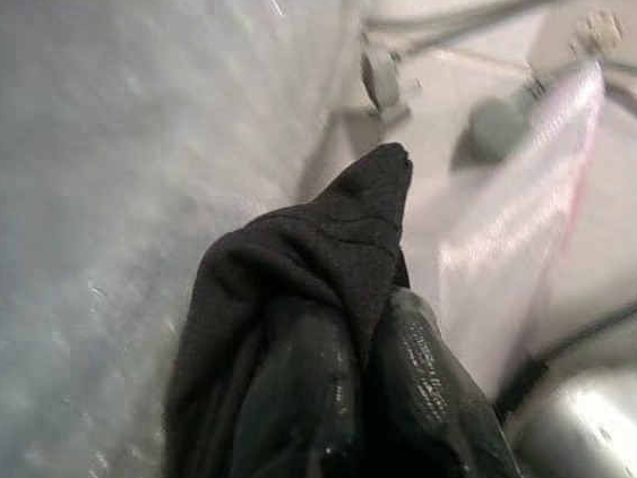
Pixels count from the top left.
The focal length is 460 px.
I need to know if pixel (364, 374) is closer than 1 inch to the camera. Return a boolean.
False

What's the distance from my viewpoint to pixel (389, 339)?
Around 2.7 inches.

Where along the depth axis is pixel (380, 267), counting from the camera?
Around 3.1 inches.

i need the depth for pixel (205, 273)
Approximately 3.7 inches.

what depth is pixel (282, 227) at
Roughly 3.4 inches.

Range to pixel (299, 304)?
Maybe 3.0 inches.

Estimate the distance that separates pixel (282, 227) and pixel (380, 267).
That's roughly 0.8 inches.

